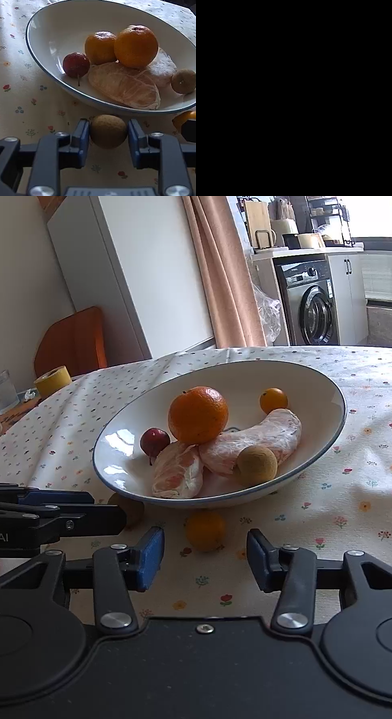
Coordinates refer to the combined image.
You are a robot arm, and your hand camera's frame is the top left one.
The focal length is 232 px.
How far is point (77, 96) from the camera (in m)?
0.176
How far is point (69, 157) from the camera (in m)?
0.096
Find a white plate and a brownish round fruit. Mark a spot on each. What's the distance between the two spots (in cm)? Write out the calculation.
White plate: at (50, 17), depth ≈ 26.0 cm
Brownish round fruit: at (108, 131), depth ≈ 13.2 cm
Gap in the image plane ≈ 11.8 cm
Depth gap = 26.0 − 13.2 = 12.8 cm
Distance = √(gap in the image plane² + depth gap²) = √(11.8² + 12.8²) = 17.4 cm
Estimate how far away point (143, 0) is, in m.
0.501
